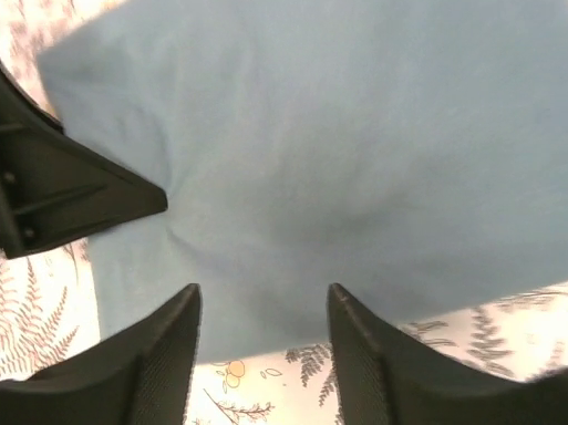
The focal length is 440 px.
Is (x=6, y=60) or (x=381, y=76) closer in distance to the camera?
(x=381, y=76)

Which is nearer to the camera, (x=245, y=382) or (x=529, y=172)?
(x=529, y=172)

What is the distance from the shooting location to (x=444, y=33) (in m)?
0.227

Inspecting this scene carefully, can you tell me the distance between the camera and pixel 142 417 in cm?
8.0

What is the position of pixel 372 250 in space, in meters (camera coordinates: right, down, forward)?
(0.046, 0.020, 0.226)

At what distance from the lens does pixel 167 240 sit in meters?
0.263

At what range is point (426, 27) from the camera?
0.756 feet

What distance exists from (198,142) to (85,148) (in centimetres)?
7.0

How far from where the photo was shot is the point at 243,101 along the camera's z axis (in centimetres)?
25.8

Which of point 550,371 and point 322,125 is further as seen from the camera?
point 322,125

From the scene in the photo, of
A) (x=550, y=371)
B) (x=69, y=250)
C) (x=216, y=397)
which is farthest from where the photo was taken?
(x=69, y=250)

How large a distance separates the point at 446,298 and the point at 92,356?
0.175 metres

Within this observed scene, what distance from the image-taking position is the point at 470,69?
222 mm

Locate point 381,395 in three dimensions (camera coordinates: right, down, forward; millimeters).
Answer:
(18, 34, 80)

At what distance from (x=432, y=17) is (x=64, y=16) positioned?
24.9 centimetres

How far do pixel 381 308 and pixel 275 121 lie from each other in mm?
118

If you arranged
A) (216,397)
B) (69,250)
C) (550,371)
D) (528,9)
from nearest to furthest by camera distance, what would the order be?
(550,371) < (528,9) < (216,397) < (69,250)

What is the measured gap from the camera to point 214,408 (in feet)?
0.797

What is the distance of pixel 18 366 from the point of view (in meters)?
0.291

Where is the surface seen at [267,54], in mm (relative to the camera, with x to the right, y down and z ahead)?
(-10, -91, 257)

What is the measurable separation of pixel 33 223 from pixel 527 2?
0.264 m

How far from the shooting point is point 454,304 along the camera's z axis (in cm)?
21.1

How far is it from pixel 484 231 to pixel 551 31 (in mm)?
99
